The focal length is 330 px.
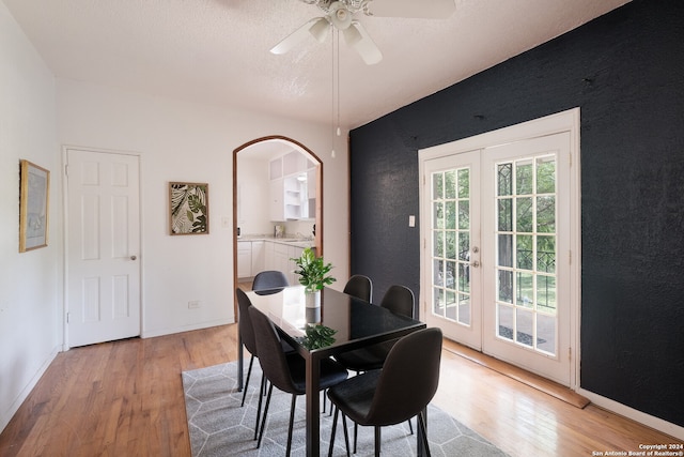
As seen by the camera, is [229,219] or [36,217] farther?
[229,219]

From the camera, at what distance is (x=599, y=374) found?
2355 millimetres

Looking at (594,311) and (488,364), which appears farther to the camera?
(488,364)

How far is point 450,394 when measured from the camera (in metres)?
2.51

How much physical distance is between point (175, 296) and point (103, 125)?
197cm

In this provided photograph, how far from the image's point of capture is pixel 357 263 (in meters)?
4.96

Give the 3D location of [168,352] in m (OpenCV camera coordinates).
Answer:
(-1.71, 1.22, 3.30)

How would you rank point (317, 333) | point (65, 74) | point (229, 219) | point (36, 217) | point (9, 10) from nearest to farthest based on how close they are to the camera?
point (317, 333) < point (9, 10) < point (36, 217) < point (65, 74) < point (229, 219)

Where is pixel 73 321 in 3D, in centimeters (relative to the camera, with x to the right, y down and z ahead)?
(-272, 94, 338)

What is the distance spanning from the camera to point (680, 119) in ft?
6.48

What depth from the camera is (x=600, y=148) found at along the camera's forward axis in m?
2.33

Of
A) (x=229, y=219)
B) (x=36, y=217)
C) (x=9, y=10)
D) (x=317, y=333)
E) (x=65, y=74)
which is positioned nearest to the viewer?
(x=317, y=333)

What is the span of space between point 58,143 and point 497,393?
4.51 meters

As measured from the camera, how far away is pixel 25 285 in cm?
247

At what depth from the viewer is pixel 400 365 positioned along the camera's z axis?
138 centimetres

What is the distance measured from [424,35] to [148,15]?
6.41ft

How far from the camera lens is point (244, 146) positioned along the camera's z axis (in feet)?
13.9

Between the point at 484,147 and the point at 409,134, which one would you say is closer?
the point at 484,147

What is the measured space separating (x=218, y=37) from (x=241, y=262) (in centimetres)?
482

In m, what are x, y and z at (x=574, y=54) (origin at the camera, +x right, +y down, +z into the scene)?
(1.72, -1.29, 2.47)

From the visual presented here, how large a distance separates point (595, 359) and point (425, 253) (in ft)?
5.83

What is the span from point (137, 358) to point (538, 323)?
3.61 metres

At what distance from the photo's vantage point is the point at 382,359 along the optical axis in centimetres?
210
